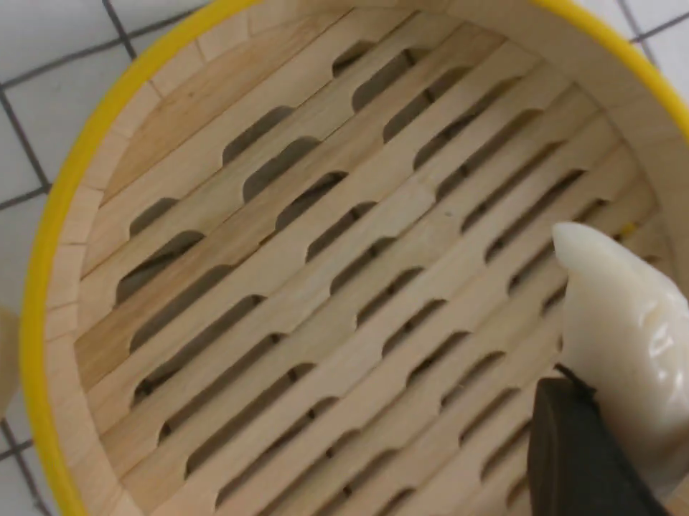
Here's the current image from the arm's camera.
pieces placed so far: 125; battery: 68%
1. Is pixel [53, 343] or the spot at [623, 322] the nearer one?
Checking pixel [53, 343] against the spot at [623, 322], the one with less depth is the spot at [623, 322].
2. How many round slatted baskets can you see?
Just one
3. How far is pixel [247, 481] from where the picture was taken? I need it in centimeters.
Pixel [247, 481] appears at a camera distance of 23.8cm.
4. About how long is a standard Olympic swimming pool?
50 metres
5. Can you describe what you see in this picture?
A dark gripper holds a smooth, whitish object over a round, slatted wooden basket with a yellow rim, which sits on a white surface with a dark grid.
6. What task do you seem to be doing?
Putting food in a steamer
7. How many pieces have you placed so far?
I have placed 125 pieces so far.
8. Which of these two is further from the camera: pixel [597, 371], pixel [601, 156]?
As for pixel [597, 371] and pixel [601, 156], the farther away is pixel [601, 156].
